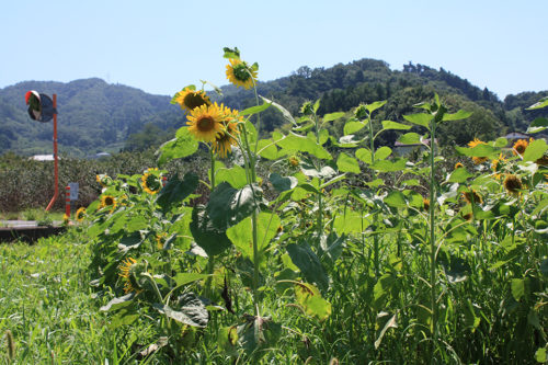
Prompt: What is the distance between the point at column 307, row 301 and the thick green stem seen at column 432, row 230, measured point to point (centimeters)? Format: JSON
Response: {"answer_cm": 72.9}

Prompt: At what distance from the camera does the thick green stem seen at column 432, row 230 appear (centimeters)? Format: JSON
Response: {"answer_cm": 270.3}

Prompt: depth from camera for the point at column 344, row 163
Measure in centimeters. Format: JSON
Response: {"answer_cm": 292.6}

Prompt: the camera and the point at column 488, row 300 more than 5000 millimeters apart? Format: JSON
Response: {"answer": false}

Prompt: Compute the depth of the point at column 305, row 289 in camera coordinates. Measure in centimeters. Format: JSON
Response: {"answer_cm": 269.1}

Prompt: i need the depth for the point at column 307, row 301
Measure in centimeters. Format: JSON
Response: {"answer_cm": 270.5}

